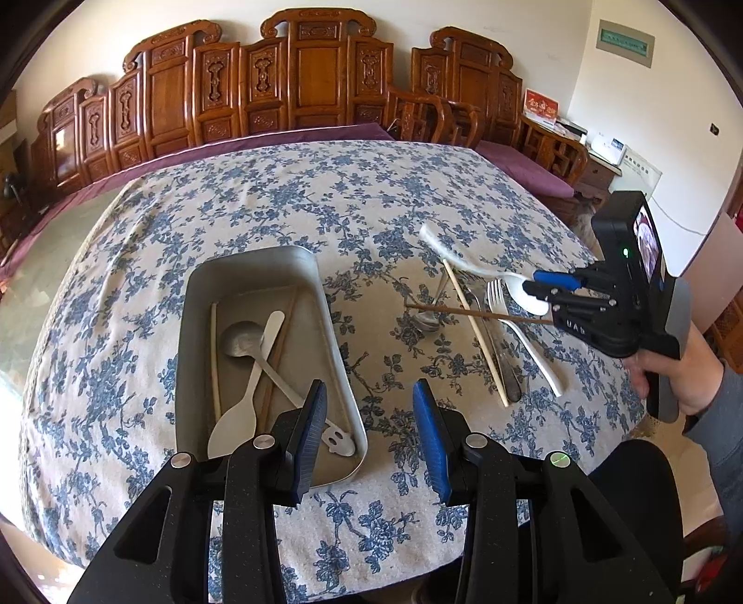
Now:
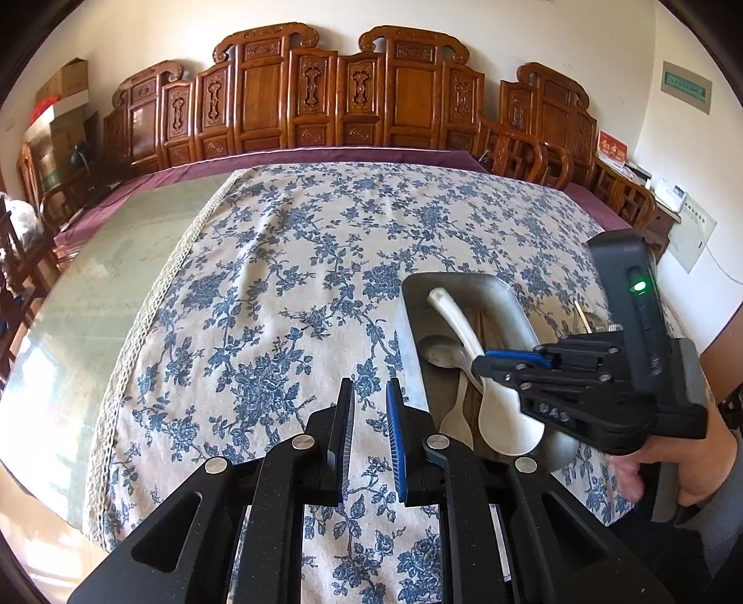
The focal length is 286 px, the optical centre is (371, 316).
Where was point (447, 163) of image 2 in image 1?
[348, 137]
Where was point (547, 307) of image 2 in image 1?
[401, 271]
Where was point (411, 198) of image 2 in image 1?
[273, 178]
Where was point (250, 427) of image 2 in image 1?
[94, 423]
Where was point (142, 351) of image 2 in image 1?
[40, 368]
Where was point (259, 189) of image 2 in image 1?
[139, 198]
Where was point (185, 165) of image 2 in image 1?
[103, 179]
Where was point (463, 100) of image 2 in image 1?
[370, 72]
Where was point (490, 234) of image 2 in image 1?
[348, 201]
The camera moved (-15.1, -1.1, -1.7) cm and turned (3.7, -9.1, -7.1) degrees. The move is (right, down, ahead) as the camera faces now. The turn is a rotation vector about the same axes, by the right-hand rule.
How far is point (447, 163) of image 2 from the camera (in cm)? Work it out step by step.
Match in image 1: (348, 137)
Lens distortion: too large to triangulate
Estimated depth ≈ 103.3 cm
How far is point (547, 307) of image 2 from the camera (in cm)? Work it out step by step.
Match in image 1: (401, 271)
Lens distortion: too large to triangulate
Estimated depth ≈ 34.2 cm
